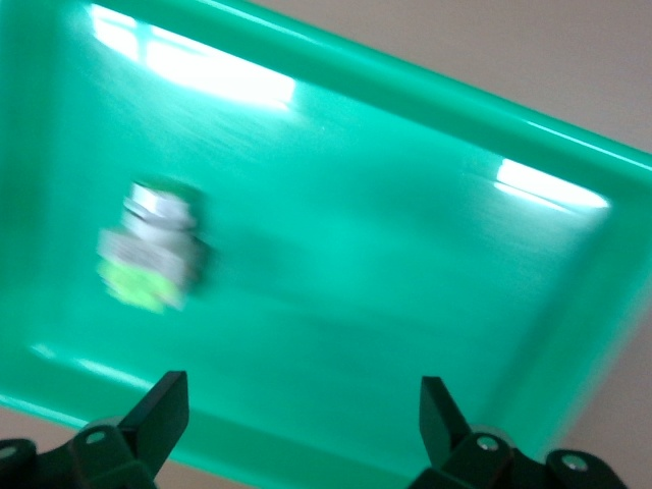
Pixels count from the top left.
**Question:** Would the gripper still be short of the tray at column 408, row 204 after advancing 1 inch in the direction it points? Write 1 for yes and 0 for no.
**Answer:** 1

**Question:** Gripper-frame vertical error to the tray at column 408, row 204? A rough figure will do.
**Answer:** 3 inches up.

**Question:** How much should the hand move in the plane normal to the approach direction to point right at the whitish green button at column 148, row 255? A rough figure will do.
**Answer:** 3 inches to the left and 2 inches up.

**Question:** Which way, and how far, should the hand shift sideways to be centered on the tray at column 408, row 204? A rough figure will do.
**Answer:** 2 inches to the right.

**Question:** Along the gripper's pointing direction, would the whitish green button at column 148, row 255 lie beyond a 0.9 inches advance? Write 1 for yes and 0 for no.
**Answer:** 1

